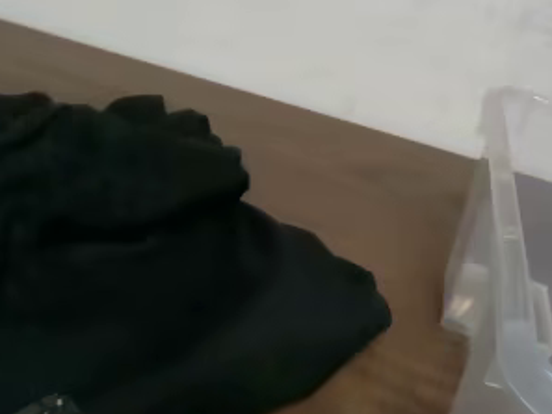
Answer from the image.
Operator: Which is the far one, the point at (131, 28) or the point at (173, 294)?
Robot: the point at (131, 28)
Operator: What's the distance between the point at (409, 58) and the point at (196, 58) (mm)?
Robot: 219 mm
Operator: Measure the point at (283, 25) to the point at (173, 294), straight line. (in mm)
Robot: 383 mm
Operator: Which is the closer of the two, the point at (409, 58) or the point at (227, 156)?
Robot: the point at (227, 156)
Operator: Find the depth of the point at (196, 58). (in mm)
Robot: 639 mm
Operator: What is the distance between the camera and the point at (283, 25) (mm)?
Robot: 598 mm
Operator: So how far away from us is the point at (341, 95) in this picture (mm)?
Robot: 619 mm
